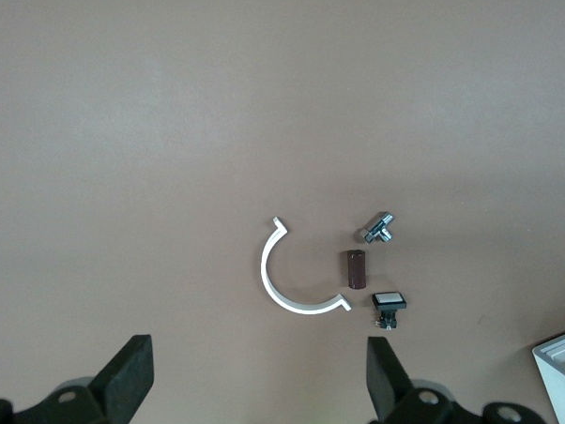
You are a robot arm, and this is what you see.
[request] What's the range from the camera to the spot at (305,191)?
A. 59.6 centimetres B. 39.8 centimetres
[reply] A
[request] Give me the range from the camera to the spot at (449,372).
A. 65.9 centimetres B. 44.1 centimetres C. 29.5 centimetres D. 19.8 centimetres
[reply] A
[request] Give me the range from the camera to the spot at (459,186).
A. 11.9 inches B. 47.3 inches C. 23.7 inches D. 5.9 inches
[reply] C
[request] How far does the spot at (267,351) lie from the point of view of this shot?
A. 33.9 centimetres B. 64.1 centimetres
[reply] B
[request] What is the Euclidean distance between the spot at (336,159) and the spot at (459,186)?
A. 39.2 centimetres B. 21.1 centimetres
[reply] B
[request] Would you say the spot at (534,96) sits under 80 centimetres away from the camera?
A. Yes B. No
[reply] A
